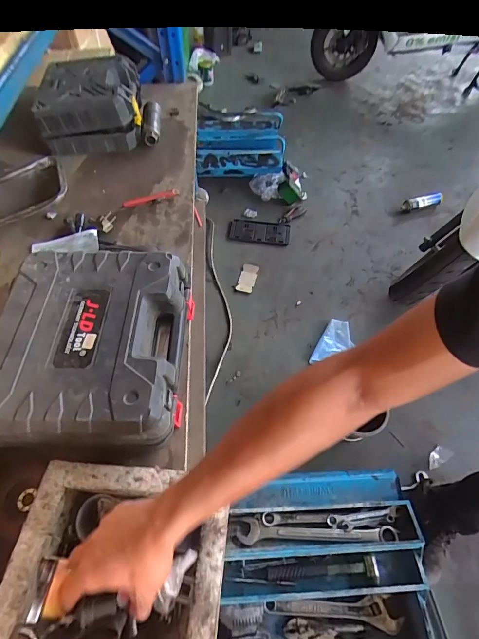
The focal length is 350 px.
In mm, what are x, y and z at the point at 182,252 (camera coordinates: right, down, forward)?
(-123, -146, 747)

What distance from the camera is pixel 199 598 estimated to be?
1.246 feet

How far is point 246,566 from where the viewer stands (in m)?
0.842

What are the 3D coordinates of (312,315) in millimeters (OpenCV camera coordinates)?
(290, -14, 1367)

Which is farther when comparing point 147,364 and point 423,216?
point 423,216

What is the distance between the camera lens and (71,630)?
1.166 feet

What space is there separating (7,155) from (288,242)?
1.034 m

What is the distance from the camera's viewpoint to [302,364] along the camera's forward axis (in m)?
1.263

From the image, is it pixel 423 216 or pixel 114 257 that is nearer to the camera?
pixel 114 257

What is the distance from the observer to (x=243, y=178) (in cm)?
164.4

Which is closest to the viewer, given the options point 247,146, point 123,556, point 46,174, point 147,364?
point 123,556

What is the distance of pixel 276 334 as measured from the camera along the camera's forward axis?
1.317 metres

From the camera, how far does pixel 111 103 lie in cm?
78.5

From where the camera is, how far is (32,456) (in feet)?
1.649

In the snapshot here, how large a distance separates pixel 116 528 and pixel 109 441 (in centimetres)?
13.0

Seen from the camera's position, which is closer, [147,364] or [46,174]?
[147,364]

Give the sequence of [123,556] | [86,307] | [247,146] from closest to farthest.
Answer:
[123,556] → [86,307] → [247,146]

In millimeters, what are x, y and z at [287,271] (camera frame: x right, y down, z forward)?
(208, -208, 1485)

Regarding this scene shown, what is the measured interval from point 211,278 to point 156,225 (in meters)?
0.610

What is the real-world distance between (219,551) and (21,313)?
43.4cm

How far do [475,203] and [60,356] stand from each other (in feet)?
3.828

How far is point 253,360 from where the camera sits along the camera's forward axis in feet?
4.147

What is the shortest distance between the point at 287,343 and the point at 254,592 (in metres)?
0.757
